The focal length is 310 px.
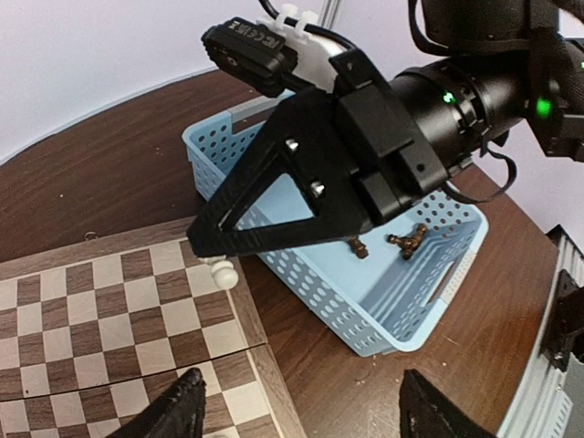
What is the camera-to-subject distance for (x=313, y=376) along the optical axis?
266mm

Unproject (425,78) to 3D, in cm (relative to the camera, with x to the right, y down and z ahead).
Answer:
(6.2, -7.4, 13.1)

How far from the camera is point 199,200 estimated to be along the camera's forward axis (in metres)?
0.34

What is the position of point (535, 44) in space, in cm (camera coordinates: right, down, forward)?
(11.8, -9.2, 10.4)

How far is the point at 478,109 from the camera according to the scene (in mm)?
129

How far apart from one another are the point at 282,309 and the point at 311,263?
3.33 inches

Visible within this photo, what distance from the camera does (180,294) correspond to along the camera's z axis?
0.26 metres

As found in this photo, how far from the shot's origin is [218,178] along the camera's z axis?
0.27 m

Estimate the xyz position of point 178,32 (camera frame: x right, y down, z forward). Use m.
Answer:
(-0.208, -0.333, 0.423)

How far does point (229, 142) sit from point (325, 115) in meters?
0.24

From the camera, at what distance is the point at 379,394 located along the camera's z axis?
266mm

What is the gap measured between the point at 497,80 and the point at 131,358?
320mm

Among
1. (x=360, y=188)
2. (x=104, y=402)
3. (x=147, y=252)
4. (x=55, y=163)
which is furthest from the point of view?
(x=55, y=163)

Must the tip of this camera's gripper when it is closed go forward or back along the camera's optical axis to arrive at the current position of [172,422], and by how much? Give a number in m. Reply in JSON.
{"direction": "back", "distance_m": 0.029}

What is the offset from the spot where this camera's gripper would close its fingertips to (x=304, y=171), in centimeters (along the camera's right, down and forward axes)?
(0.1, -7.6, 3.2)

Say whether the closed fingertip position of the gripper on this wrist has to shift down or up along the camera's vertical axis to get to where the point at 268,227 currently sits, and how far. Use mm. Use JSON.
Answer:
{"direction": "up", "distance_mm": 53}

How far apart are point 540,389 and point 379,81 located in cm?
45.1

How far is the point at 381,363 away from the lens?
11.24 inches

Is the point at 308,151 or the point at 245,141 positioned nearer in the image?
the point at 308,151

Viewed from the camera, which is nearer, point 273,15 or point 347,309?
point 273,15

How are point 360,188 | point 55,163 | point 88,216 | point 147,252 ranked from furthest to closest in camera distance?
point 55,163, point 88,216, point 147,252, point 360,188

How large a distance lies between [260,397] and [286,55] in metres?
0.24

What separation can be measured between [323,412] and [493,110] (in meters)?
0.27

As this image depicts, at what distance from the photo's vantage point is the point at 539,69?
111 millimetres

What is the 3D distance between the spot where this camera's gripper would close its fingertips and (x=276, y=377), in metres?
0.16

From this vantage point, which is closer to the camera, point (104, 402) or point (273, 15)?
point (273, 15)

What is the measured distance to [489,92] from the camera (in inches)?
4.96
